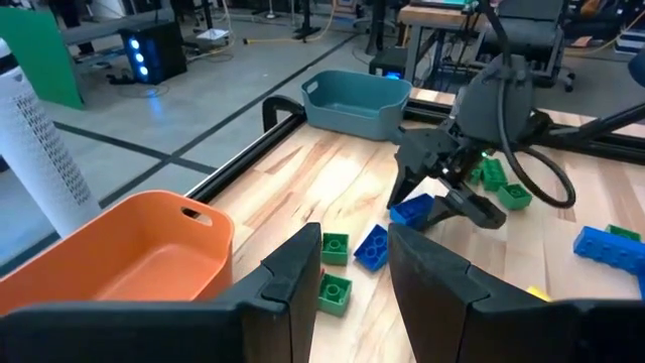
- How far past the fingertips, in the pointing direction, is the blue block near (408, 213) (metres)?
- About 0.29 m along the axis.
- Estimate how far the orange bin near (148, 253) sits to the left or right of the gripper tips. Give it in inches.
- Should be 9 in to the left.
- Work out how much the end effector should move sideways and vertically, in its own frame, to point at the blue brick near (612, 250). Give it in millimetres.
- The sideways and vertical offset from the gripper's axis to the blue brick near (612, 250) is 330 mm to the right and 149 mm down.
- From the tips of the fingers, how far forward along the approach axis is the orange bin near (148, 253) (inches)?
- Estimated 10 in.
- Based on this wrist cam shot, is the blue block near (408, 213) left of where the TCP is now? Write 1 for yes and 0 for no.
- 0
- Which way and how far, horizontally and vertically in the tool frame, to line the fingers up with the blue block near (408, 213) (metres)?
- The sideways and vertical offset from the gripper's axis to the blue block near (408, 213) is 0.10 m to the right and 0.12 m down.
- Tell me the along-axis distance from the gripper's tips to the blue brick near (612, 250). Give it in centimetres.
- I'd say 24 cm.
